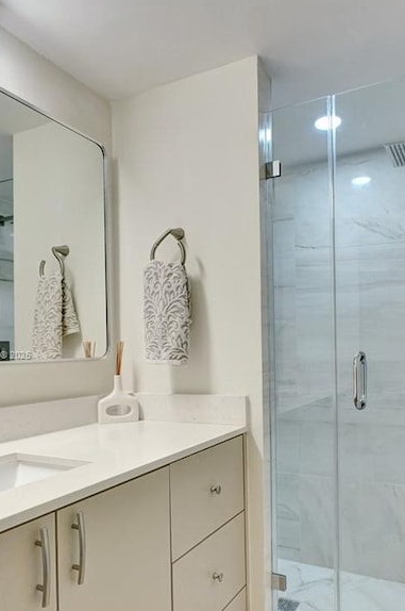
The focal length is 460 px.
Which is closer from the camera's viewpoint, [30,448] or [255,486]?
[30,448]

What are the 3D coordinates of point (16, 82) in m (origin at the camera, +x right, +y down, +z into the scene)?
(-0.61, -0.72, 1.64)

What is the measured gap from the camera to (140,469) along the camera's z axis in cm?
105

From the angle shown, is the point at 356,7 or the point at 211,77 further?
the point at 211,77

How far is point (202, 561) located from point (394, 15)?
1.78 metres

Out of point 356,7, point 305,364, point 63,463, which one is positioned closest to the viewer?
point 63,463

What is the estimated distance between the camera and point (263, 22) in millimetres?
1555

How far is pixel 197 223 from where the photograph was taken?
5.90 ft

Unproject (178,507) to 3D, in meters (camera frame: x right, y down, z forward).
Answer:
(-0.07, 0.55, 1.19)

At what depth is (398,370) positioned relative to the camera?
6.01 feet

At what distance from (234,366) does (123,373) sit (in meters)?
0.51

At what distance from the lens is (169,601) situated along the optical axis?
111 cm

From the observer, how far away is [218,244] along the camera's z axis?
1742 millimetres

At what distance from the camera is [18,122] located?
5.35 ft

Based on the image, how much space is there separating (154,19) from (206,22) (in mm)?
164

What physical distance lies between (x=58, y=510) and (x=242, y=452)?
2.78 feet

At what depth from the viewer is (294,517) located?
5.49ft

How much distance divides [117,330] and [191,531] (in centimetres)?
95

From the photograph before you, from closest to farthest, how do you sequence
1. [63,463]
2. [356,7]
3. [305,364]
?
1. [63,463]
2. [356,7]
3. [305,364]

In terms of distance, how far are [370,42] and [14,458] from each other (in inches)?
69.1

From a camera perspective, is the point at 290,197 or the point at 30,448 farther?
the point at 290,197

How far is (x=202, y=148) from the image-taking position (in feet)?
5.95

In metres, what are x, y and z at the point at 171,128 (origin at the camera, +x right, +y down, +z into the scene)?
(-0.11, -0.68, 1.90)
